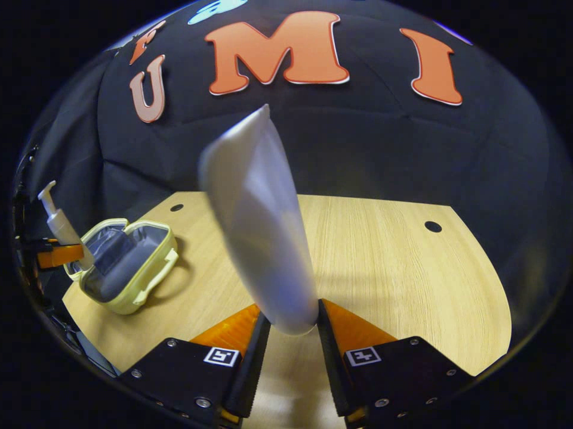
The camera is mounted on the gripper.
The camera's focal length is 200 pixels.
Q: Determine whether the wooden table at x=384, y=269 is located at a distance greater than 180 mm from the camera. Yes or no?
A: yes
Q: How much further away from here is the point at x=290, y=95 than the point at x=144, y=281? Answer in mm. Tell me briefly.
A: The front-to-back separation from the point at x=144, y=281 back to the point at x=290, y=95 is 99 mm.
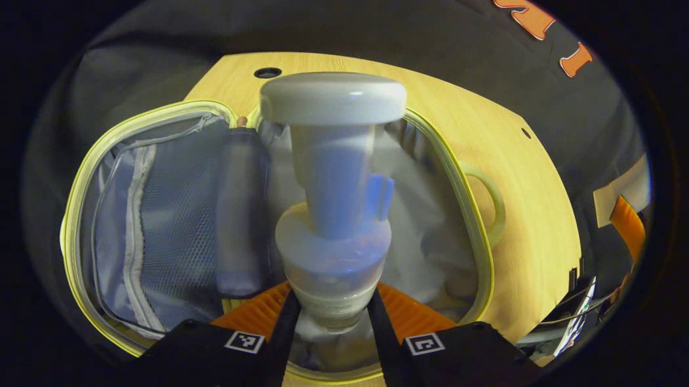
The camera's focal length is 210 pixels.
Q: Determine whether the point at x=305, y=52 is located at a distance greater than 200 mm from the camera. Yes or no?
A: yes
Q: How much further away from here is the point at x=479, y=82 than the point at x=358, y=253? Answer in mm. Tell me briefly.
A: The front-to-back separation from the point at x=358, y=253 back to the point at x=479, y=82 is 425 mm.
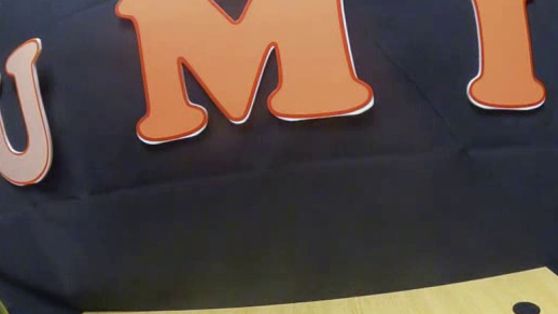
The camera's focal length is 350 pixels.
Q: Determine whether the point at x=449, y=10 is located at a distance greater than 900 mm from the camera. Yes or no?
A: no
